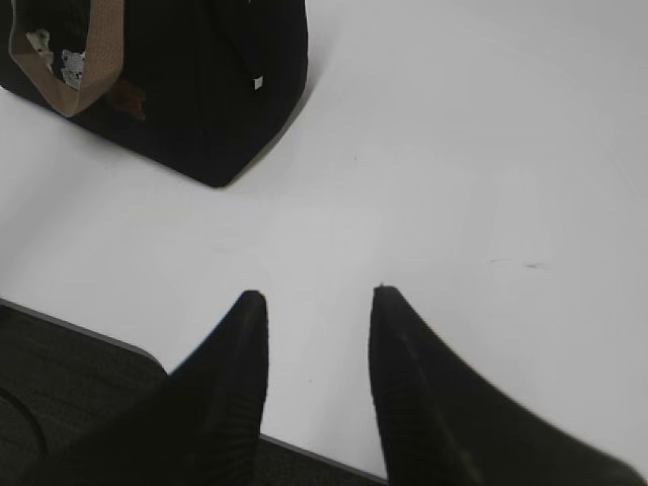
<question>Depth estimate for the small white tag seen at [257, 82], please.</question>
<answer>Around 39.3cm</answer>
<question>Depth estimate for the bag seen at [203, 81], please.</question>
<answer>Around 36.2cm</answer>
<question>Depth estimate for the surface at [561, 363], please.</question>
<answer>Around 33.8cm</answer>
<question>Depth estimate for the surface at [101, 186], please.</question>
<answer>Around 41.5cm</answer>
